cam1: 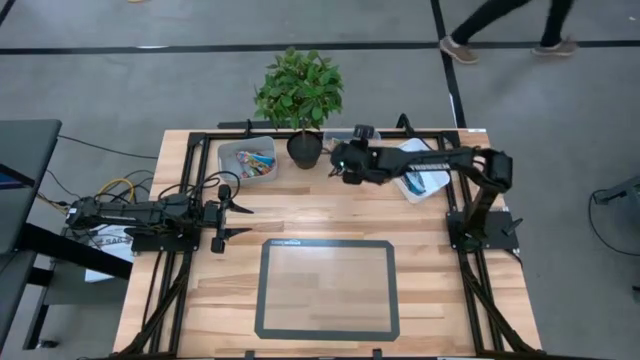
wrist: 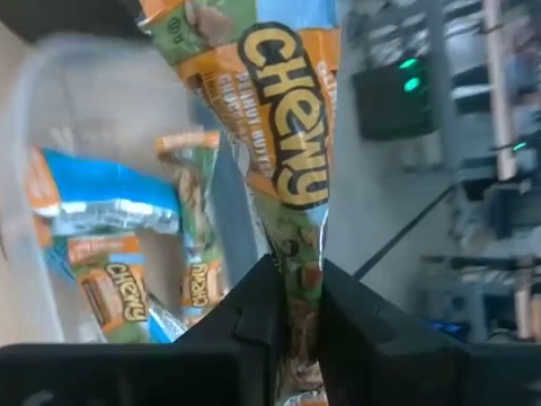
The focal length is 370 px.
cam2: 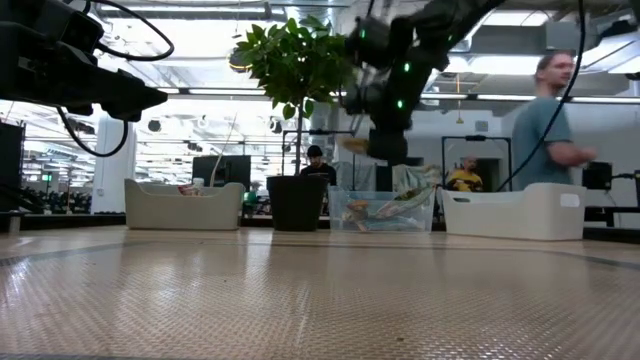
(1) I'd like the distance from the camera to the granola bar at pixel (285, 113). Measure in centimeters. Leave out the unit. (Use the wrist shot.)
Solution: 7.2
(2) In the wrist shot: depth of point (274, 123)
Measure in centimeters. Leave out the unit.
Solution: 7.2
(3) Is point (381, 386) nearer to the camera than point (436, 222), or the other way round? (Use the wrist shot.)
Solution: point (381, 386)
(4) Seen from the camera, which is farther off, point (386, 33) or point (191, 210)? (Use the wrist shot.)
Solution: point (386, 33)
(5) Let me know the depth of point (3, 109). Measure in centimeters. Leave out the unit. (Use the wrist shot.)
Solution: 18.4
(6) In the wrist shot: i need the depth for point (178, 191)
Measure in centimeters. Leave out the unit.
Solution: 22.8
